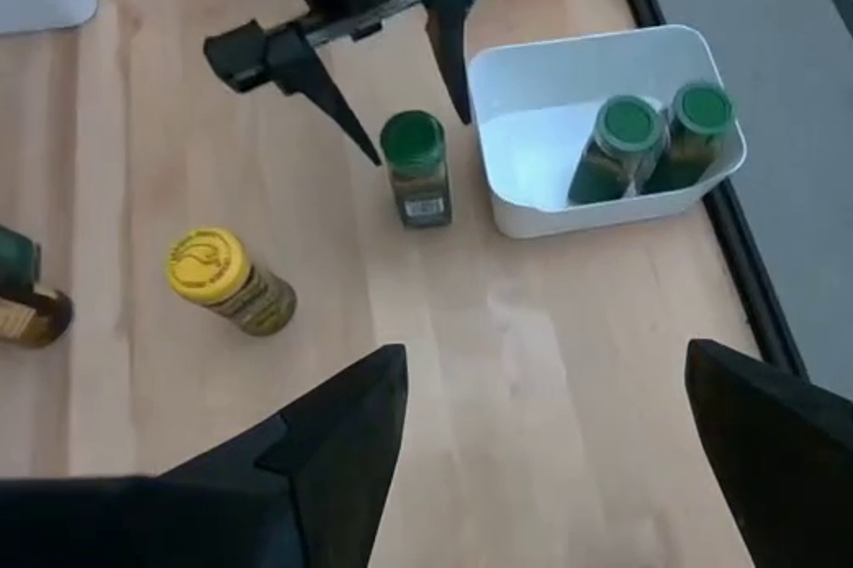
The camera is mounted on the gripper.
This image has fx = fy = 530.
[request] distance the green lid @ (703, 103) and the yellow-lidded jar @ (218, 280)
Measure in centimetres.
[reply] 34.0 centimetres
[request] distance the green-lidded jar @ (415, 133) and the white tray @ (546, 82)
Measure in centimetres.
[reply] 15.5 centimetres
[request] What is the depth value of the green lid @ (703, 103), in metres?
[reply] Roughly 0.368 metres.
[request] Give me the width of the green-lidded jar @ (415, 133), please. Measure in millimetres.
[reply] Approximately 38 millimetres.
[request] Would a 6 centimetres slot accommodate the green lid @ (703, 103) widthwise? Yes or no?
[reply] yes
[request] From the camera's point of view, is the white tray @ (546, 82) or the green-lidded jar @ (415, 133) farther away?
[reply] The white tray is farther.
